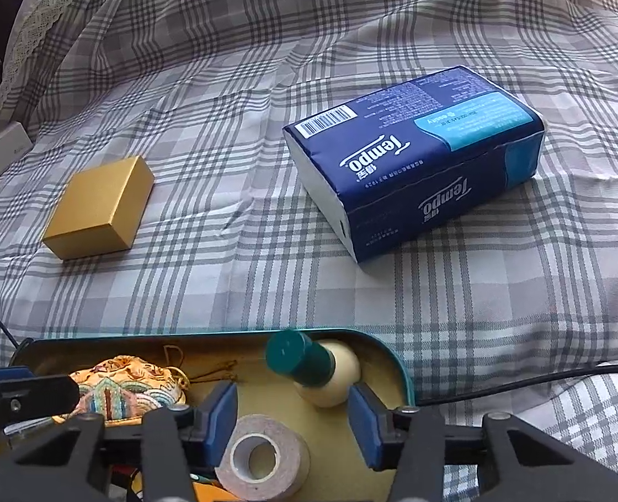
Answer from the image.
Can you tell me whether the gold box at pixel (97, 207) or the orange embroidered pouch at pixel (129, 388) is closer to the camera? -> the orange embroidered pouch
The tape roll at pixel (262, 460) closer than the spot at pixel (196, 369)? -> yes
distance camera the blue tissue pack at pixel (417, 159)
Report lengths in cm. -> 23.7 centimetres
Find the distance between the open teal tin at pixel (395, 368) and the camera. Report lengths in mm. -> 213 millimetres
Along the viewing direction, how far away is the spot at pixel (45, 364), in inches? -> 11.2 inches
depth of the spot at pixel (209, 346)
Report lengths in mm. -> 255 millimetres
